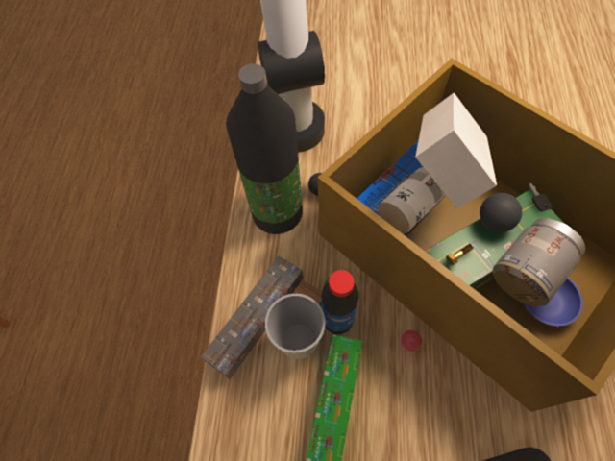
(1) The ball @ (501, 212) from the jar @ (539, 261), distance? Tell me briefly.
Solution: Estimated: 3.4 inches.
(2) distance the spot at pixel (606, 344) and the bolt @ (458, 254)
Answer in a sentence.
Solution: They're about 7.9 inches apart.
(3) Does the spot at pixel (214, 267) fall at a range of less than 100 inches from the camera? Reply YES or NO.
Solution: YES
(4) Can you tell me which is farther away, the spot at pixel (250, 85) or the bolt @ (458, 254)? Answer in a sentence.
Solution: The bolt @ (458, 254) is more distant.
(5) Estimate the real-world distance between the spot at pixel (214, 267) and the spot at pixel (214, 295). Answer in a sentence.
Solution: It's about 4.3 inches.
